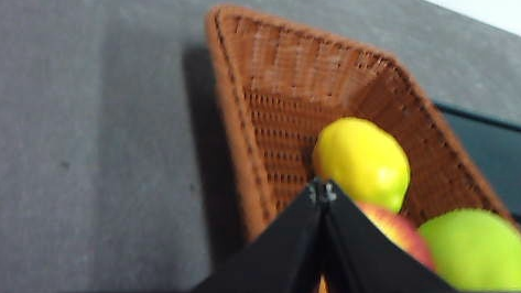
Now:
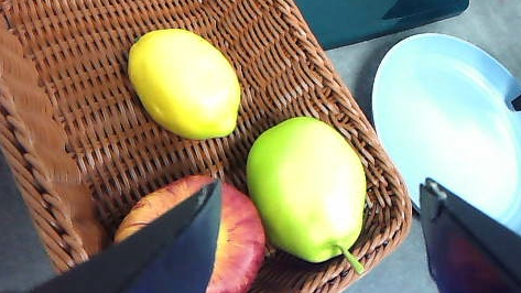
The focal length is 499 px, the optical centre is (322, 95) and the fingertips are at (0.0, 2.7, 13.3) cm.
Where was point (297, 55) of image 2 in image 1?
[459, 177]
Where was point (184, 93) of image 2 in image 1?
[366, 158]
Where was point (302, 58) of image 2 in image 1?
[463, 180]
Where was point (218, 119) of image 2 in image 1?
[389, 191]
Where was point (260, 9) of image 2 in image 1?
[424, 141]
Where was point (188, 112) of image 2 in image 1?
[366, 175]
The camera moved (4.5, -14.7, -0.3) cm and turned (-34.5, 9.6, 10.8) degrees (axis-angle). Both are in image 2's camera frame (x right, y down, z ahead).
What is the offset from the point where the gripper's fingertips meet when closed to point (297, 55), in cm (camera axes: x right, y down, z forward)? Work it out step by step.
Same point in image 1: (459, 177)
Lens distortion: small
With the camera's turn undone = (459, 177) rotated by (34.5, -9.6, -10.8) degrees = (363, -158)
Shift in y = -158 - 55 = -213 px
Pixels from centre = -158 - 95 = -253 px
Depth = (focal length × move down - pixels from centre × move ahead) / shift = (499 × (-14.7) - (-253) × (-0.3)) / (-213) = (-7335.3 - 75.9) / (-213) = -7411.2 / (-213) = 34.8 cm
Right of the camera = (x - centre x) × depth / focal length = (297 - 322) × 34.8 / 499 = -1.7 cm
Down from the camera = (y - centre y) × depth / focal length = (55 - 95) × 34.8 / 499 = -2.8 cm
From the fingertips = (right, down, depth) - fingertips = (-1.7, -2.8, 34.8) - (0.0, 2.7, 13.3) = (-1.7, -5.5, 21.5) cm
Would the fingertips close on that exact spot? no
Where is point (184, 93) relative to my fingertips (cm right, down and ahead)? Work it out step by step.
Same point in image 1: (366, 158)
Lens distortion: small
With the camera's turn undone = (366, 158) rotated by (34.5, -9.6, -10.8) degrees = (261, -164)
Shift in y = -164 - 93 = -257 px
Pixels from centre = -164 - 95 = -259 px
Depth = (focal length × move down - pixels from centre × move ahead) / shift = (499 × (-14.7) - (-259) × (-0.3)) / (-257) = (-7335.3 - 77.7) / (-257) = -7413 / (-257) = 28.8 cm
Right of the camera = (x - centre x) × depth / focal length = (184 - 322) × 28.8 / 499 = -8.0 cm
Down from the camera = (y - centre y) × depth / focal length = (93 - 95) × 28.8 / 499 = -0.1 cm
From the fingertips = (right, down, depth) - fingertips = (-8.0, -0.1, 28.8) - (0.0, 2.7, 13.3) = (-8.0, -2.8, 15.5) cm
Would the fingertips close on that exact spot? no
